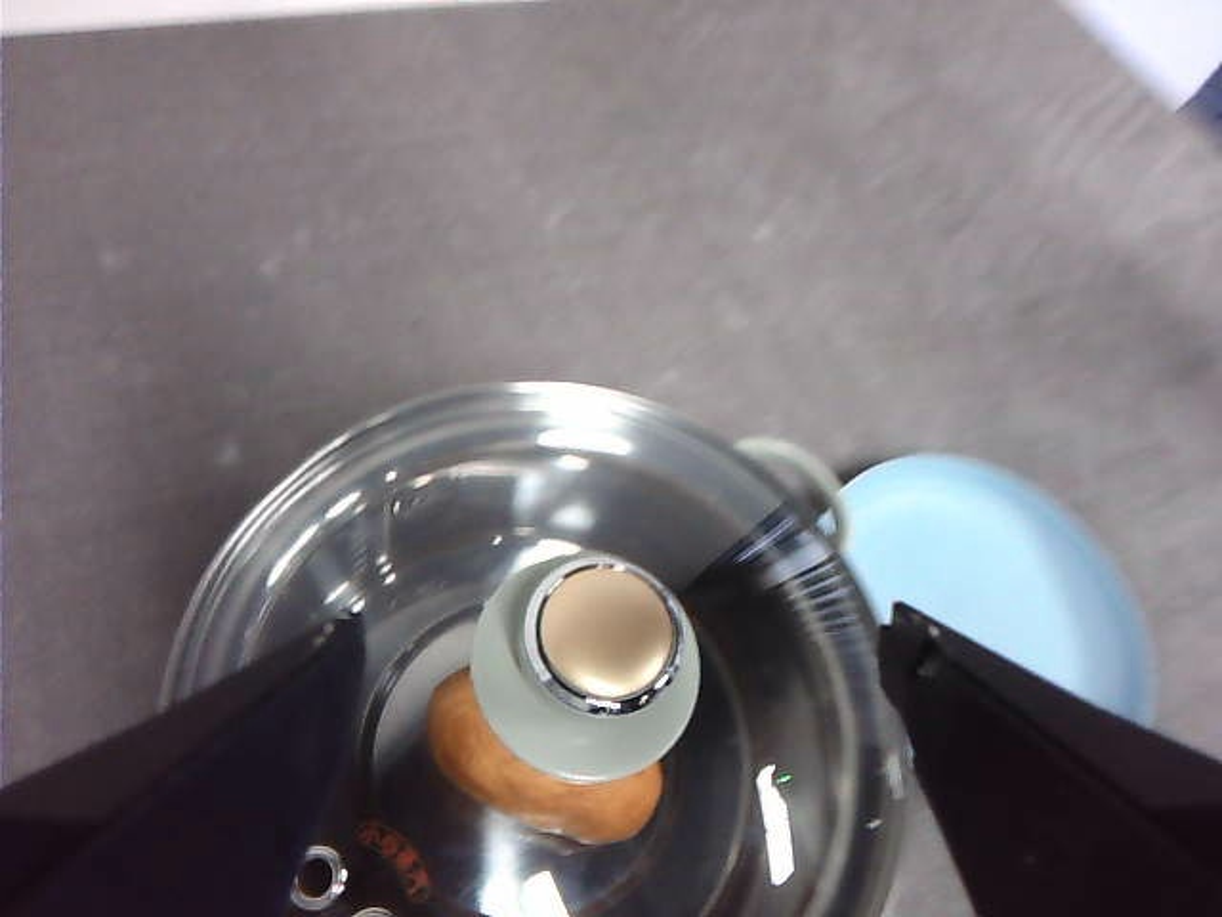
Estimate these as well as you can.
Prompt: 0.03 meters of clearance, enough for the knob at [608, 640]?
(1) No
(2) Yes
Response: 1

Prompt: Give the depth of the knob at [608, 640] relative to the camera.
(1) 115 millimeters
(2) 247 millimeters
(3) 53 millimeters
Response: 2

